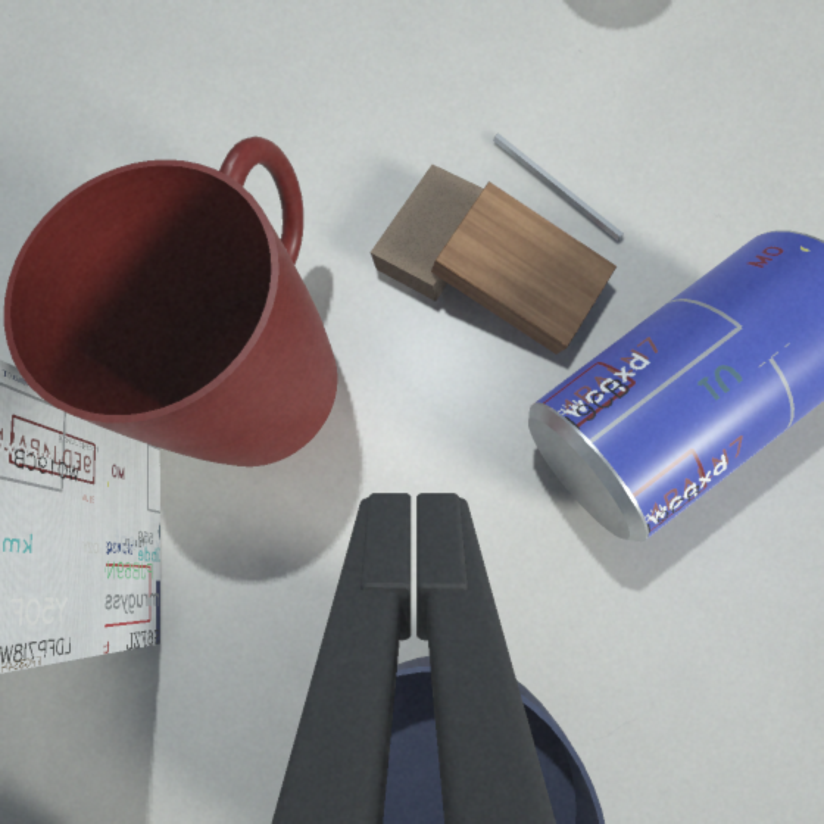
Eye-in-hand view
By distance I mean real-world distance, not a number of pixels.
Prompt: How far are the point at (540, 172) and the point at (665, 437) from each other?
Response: Approx. 16.5 cm.

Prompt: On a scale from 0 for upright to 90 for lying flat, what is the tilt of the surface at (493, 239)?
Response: Approx. 75°.

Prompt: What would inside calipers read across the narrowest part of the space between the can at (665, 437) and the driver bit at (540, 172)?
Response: Approx. 5.0 cm.

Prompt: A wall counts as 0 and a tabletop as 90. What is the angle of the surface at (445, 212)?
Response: Approx. 90°.

